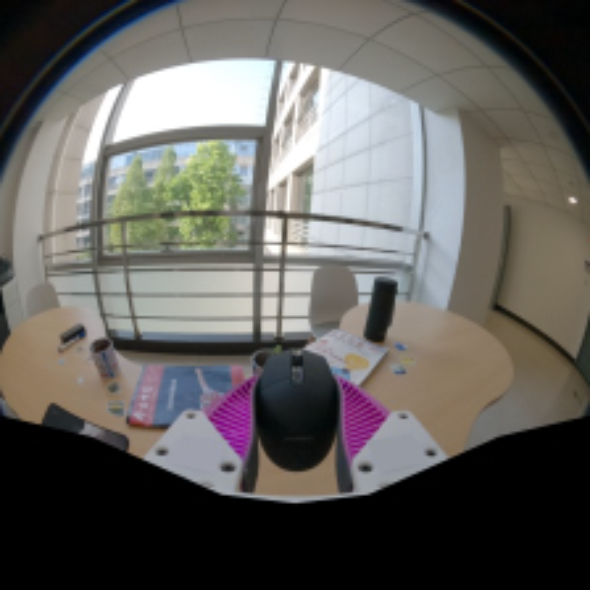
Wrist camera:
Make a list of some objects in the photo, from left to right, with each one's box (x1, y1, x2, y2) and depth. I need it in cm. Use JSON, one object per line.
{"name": "blue and red magazine", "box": [126, 363, 245, 427], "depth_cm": 42.0}
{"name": "small potted plant", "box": [250, 345, 282, 377], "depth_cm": 49.3}
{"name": "white magazine", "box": [306, 329, 390, 385], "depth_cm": 63.5}
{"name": "white chair", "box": [308, 266, 358, 337], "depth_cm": 149.5}
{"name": "black cylindrical speaker", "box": [363, 277, 398, 342], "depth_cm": 69.2}

